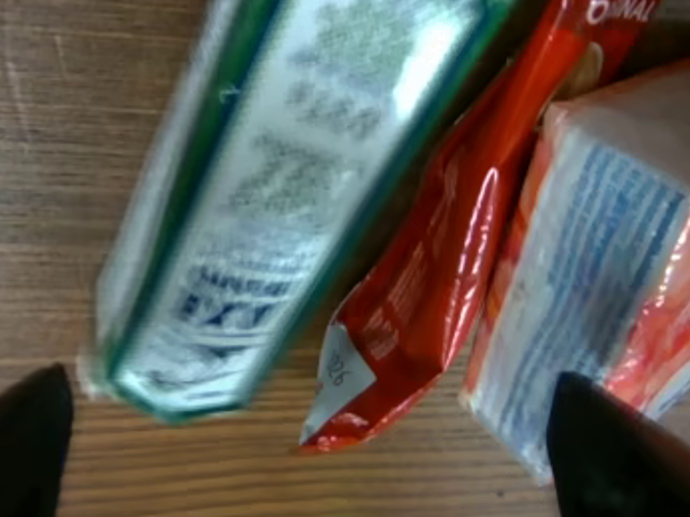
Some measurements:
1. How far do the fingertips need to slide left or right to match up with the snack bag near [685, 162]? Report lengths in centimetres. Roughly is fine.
right 5 cm
